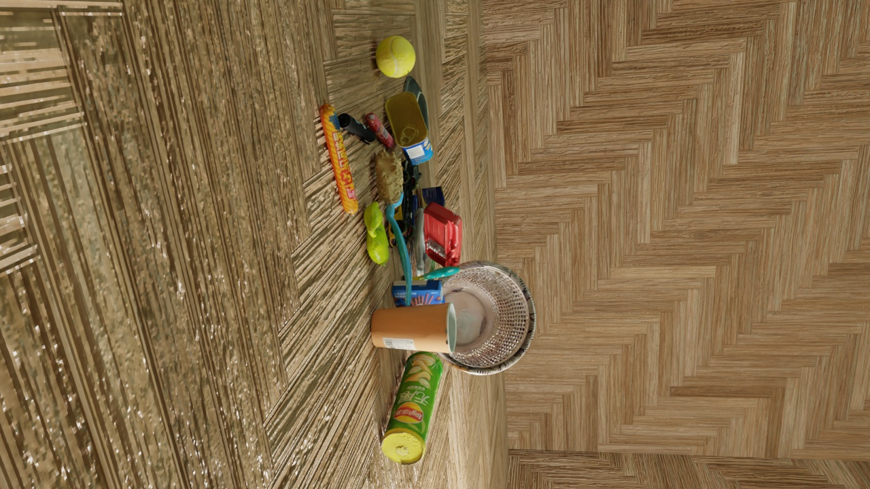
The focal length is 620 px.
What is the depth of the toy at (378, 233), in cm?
93.4
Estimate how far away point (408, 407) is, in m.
1.036
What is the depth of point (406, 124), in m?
1.058
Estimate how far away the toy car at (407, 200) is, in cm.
107.5
